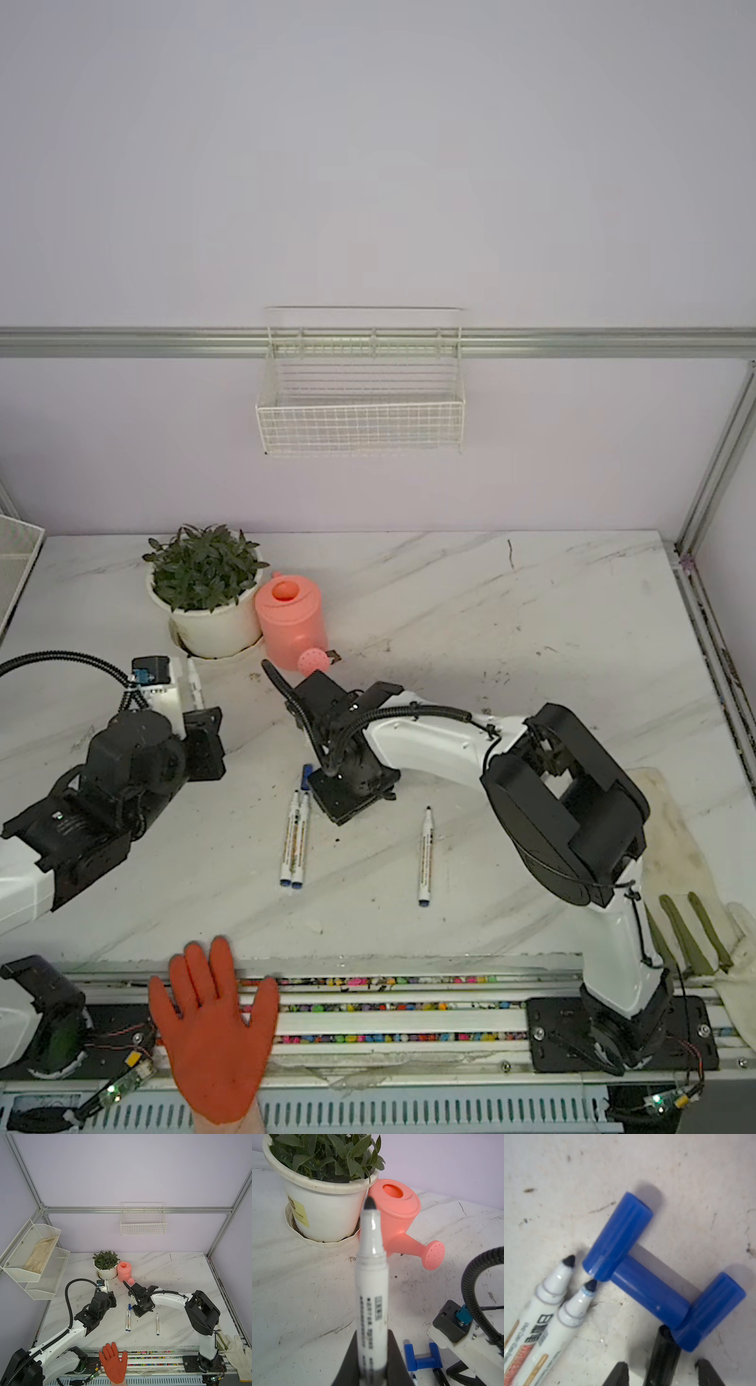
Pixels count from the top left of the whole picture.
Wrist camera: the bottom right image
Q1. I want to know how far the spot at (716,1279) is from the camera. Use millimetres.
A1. Its depth is about 73mm.

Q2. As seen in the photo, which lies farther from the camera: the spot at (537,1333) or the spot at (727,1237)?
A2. Farther: the spot at (537,1333)

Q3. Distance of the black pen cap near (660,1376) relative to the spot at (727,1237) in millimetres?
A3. That's roughly 67mm.

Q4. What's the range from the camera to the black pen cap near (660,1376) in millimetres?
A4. Looks like 85mm.

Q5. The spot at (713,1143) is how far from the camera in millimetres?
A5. Its depth is about 65mm.

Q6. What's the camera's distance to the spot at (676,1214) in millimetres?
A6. Looks like 76mm.

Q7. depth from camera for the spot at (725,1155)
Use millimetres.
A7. Roughly 65mm from the viewpoint.

